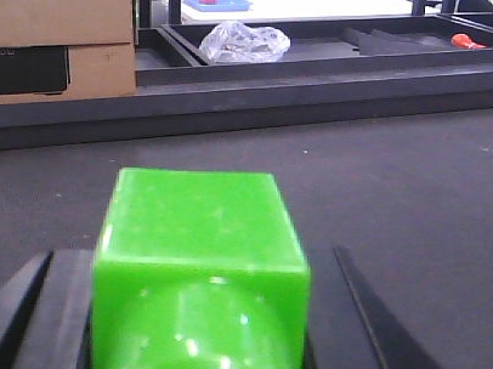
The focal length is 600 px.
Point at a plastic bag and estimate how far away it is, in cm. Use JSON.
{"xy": [232, 43], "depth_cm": 168.9}
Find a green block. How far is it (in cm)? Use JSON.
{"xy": [202, 276], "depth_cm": 8.6}
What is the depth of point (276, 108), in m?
1.023
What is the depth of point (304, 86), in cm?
101.8
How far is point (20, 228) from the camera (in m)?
0.704
